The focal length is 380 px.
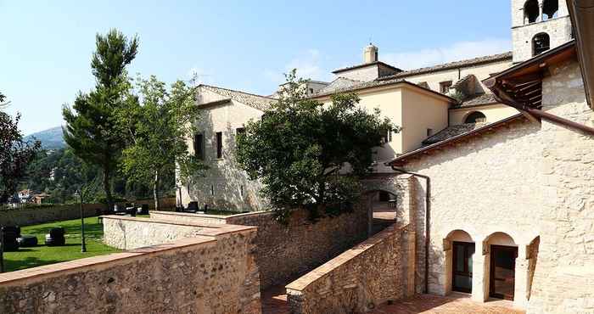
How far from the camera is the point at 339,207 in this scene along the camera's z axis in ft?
48.4

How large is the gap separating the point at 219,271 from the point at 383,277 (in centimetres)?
711

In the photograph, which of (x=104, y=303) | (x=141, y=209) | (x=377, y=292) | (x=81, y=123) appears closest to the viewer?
(x=104, y=303)

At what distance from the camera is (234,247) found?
360 inches

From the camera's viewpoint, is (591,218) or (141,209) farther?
(141,209)

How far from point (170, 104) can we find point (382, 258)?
1366 centimetres

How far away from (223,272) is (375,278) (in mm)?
6461

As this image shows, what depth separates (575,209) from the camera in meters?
5.35

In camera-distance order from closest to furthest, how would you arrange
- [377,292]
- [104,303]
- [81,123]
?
[104,303] < [377,292] < [81,123]

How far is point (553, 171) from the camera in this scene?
5.54m

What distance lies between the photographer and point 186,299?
7938 millimetres

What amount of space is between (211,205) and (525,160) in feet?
52.7

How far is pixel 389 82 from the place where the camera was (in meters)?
18.7

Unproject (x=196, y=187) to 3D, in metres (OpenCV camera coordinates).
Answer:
(-6.17, 1.85, 23.31)

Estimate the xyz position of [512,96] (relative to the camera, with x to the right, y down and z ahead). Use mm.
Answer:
(3592, -1013, 6348)

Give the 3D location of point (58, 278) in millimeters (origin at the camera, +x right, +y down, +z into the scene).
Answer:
(-3751, 1912, 5969)

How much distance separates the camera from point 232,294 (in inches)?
356

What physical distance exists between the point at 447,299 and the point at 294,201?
6540mm

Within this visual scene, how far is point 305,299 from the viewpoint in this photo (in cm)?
1019

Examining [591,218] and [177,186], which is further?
[177,186]

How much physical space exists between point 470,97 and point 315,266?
16.4 m

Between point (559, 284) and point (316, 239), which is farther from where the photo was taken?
point (316, 239)

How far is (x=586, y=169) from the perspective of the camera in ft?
17.3
